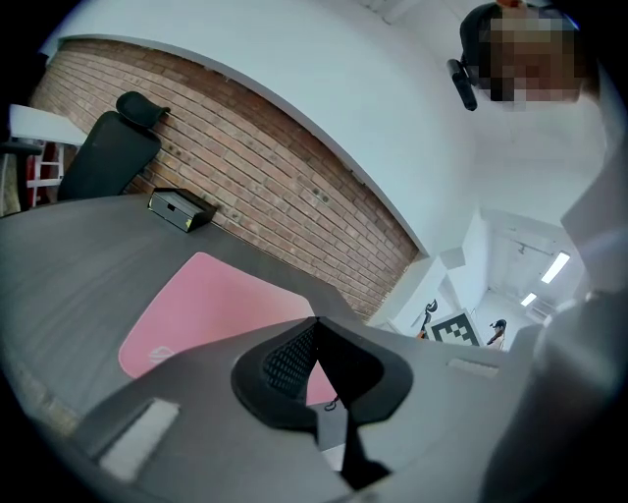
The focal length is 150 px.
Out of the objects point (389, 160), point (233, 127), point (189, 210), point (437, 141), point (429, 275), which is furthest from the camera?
point (429, 275)

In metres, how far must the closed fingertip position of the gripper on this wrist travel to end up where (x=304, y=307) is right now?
0.456

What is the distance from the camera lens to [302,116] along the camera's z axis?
0.553 metres

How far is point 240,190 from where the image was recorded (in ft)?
2.223

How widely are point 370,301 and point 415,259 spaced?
1.969ft

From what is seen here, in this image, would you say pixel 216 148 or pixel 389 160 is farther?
pixel 389 160

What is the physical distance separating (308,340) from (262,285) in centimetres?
44.6

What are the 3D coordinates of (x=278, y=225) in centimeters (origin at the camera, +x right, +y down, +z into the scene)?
(-20.8, -12.3, 79.5)

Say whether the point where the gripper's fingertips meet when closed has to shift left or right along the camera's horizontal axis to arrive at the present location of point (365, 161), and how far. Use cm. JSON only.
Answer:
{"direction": "right", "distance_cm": 25.3}

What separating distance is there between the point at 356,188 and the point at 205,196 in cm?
86.0

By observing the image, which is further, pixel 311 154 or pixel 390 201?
pixel 390 201

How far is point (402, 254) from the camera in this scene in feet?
3.990

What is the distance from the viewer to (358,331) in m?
0.082

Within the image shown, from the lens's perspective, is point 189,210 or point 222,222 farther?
point 222,222

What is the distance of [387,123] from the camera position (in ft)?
2.154

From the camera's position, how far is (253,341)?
0.224 feet

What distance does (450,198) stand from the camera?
102.5 centimetres

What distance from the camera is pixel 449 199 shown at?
40.24 inches

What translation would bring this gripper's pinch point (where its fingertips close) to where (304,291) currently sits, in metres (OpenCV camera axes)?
(-0.061, 0.151, 0.565)

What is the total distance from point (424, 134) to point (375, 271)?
1.112 metres

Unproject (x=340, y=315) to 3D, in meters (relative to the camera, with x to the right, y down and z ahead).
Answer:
(0.118, 0.323, 0.661)

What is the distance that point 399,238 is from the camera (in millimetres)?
1138

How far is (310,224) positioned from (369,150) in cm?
52.5

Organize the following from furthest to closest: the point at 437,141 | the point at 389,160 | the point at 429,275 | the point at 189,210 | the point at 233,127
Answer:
the point at 429,275 > the point at 437,141 > the point at 389,160 > the point at 233,127 > the point at 189,210

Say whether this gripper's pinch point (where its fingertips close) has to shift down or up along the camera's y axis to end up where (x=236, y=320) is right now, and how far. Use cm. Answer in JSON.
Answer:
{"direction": "down", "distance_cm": 11.0}

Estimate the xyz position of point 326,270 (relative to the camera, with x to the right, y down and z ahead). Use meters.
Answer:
(0.069, 0.155, 0.990)

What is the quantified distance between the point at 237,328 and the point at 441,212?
1524 mm
